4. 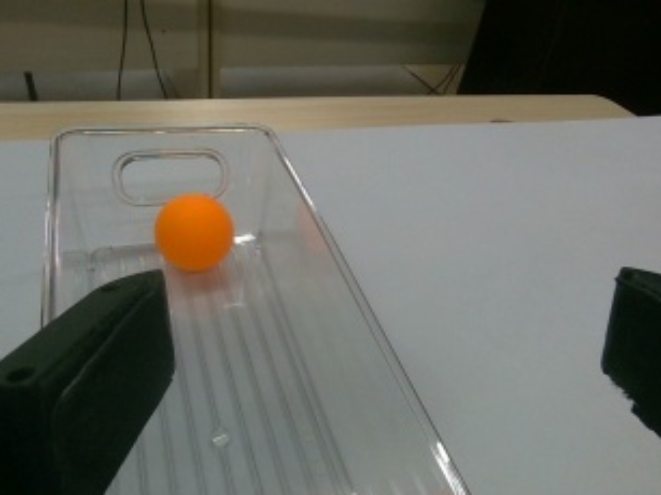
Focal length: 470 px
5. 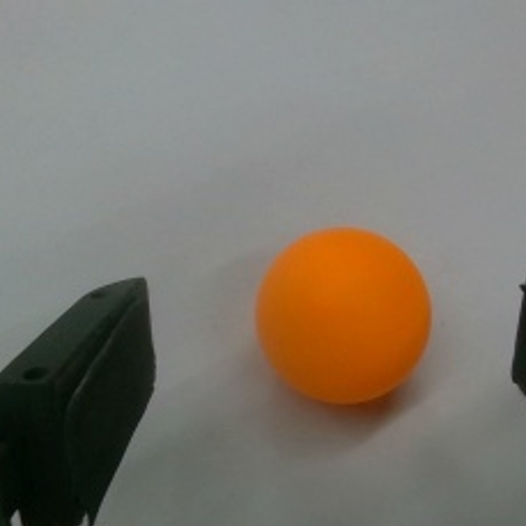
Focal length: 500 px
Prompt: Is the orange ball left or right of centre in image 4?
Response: Left

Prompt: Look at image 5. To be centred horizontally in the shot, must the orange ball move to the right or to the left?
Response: Left

